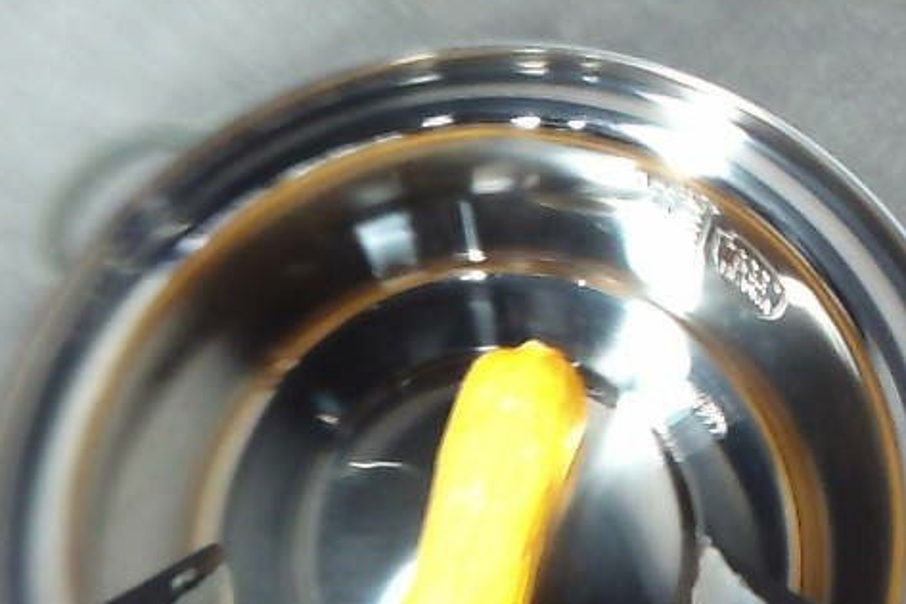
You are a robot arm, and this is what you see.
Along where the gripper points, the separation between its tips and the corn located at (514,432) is 11.3 centimeters.
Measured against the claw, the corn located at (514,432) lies right.
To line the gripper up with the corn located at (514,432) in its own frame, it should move 1.5 centimeters to the right and 2.6 centimeters down.
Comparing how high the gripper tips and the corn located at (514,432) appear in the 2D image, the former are lower.
